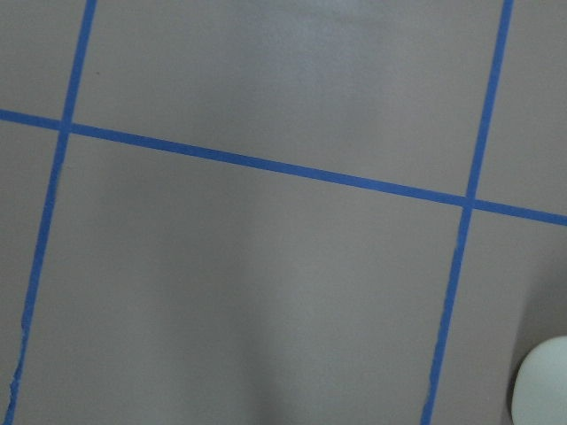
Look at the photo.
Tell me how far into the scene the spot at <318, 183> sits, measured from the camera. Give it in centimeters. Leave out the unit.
40.1

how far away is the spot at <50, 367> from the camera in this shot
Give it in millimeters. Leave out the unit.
396

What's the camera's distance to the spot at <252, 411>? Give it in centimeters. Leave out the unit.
40.1

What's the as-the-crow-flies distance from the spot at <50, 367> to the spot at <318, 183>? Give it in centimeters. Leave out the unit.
31.5

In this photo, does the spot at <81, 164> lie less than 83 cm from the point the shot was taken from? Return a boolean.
True

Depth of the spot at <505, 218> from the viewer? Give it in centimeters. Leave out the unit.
40.6

